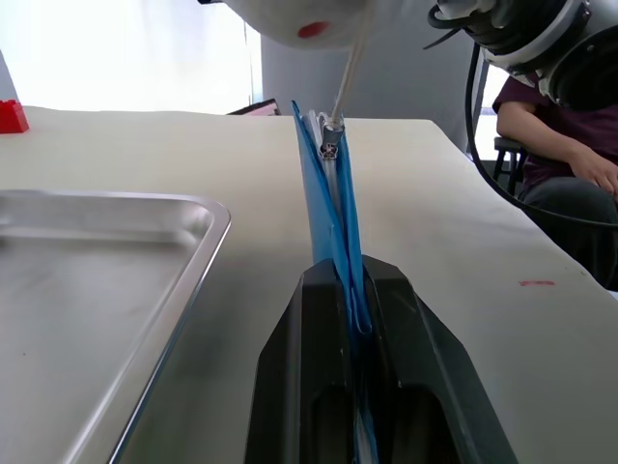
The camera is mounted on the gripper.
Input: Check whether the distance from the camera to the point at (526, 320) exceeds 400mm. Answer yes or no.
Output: No.
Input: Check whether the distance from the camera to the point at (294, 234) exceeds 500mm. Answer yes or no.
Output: No.
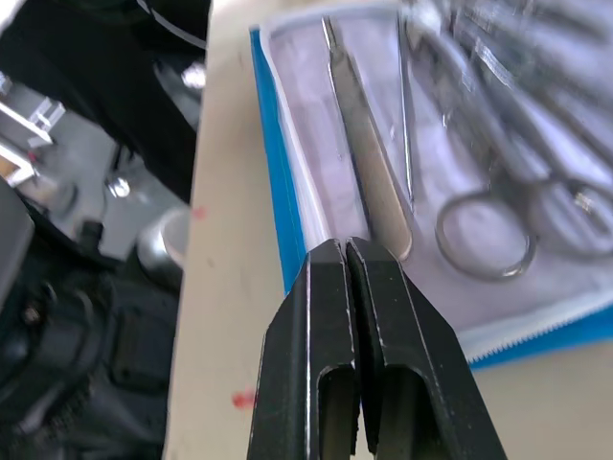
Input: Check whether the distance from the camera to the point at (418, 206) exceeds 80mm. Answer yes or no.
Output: Yes.
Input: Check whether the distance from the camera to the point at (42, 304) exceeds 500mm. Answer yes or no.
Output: No.
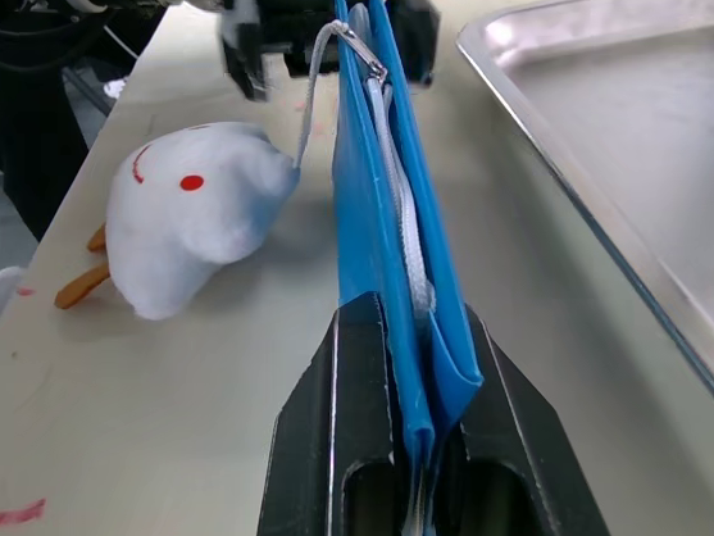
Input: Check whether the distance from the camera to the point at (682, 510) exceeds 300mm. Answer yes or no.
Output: No.
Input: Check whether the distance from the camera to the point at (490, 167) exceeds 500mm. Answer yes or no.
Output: No.
